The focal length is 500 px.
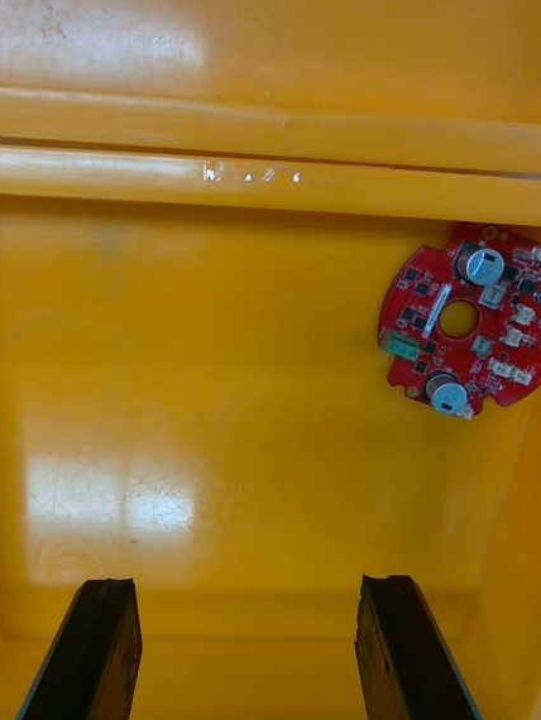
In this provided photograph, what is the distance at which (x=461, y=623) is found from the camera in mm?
325

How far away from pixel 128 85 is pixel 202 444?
17.4cm

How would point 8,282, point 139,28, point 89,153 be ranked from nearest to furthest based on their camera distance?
1. point 89,153
2. point 139,28
3. point 8,282

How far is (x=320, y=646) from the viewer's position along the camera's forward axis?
1.044 ft

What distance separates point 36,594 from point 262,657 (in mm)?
145

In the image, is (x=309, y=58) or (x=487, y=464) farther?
(x=487, y=464)

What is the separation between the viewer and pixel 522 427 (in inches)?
10.93

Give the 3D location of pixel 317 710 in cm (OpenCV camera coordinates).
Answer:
(2.7, 20.2, 28.4)

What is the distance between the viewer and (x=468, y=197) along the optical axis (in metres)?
0.170

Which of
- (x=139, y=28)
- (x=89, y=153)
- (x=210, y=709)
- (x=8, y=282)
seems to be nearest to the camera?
(x=89, y=153)

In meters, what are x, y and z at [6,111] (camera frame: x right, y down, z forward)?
(-0.082, -0.077, 0.150)

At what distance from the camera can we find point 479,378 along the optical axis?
0.826 feet

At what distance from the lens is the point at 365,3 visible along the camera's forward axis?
0.666 ft

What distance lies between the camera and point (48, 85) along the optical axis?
8.02 inches

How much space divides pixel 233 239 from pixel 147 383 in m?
0.085

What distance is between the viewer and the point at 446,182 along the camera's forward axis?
168mm

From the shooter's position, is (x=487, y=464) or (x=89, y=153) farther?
(x=487, y=464)

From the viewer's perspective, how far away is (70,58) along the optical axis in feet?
0.659

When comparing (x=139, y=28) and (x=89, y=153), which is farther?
(x=139, y=28)

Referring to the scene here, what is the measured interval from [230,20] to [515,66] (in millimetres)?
123

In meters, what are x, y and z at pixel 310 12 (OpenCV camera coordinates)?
(0.016, -0.143, 0.202)

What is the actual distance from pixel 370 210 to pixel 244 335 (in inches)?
3.91

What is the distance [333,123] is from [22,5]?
0.141 m
